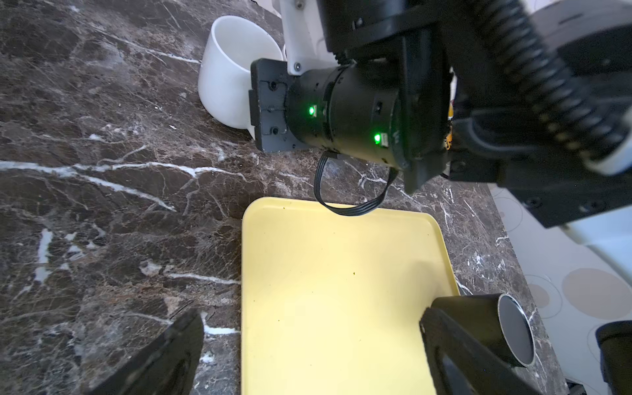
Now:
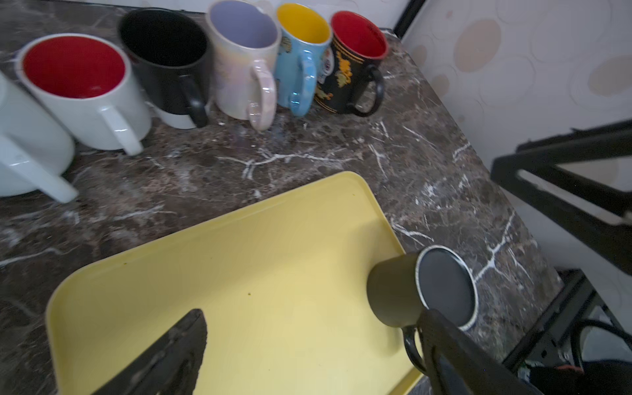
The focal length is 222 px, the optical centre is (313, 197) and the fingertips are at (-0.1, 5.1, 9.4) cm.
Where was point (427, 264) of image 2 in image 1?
[504, 304]
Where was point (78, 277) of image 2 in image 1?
[261, 202]
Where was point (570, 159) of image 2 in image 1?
out of view
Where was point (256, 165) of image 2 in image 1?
[367, 179]
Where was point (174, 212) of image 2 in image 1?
[314, 187]
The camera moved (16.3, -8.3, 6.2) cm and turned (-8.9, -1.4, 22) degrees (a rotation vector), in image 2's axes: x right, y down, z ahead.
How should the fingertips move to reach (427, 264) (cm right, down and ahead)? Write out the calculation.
Match in image 1: (504, 304)
Lens distortion: small
With the camera's turn undone = (504, 304) rotated by (8.9, 1.4, -22) degrees = (526, 190)
Parallax in x = 526 - 427 = 99 px
Pixels from centre = 526 - 313 = 213 px
Depth = (focal length · move right - pixels from centre · move ahead) / parallax = (222 · 16.3 - 213 · 6.2) / 99 = (3618.6 - 1320.6) / 99 = 2298 / 99 = 23.2 cm
Right of the camera ≈ 12.0 cm
Down from the camera ≈ 6.5 cm
Offset = (right, down, depth) - fingertips = (12.0, 6.5, 23.2) - (-0.1, 5.1, 9.4) = (12.1, 1.4, 13.8) cm
Between the fingers? no
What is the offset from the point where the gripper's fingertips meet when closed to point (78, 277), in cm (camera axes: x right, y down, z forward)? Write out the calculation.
Match in image 1: (261, 202)
Lens distortion: small
With the camera's turn undone = (261, 202) rotated by (8.9, 1.4, -22) degrees = (266, 186)
Parallax in x = 266 - 78 = 188 px
Pixels from centre = 266 - 313 = -47 px
Depth = (focal length · move right - pixels from centre · move ahead) / parallax = (222 · 16.3 - (-47) · 6.2) / 188 = (3618.6 - (-291.4)) / 188 = 3910 / 188 = 20.8 cm
Right of the camera ≈ -22.1 cm
Down from the camera ≈ 7.0 cm
Offset = (right, down, depth) - fingertips = (-22.1, 7.0, 20.8) - (-0.1, 5.1, 9.4) = (-22.0, 1.9, 11.4) cm
Between the fingers? no
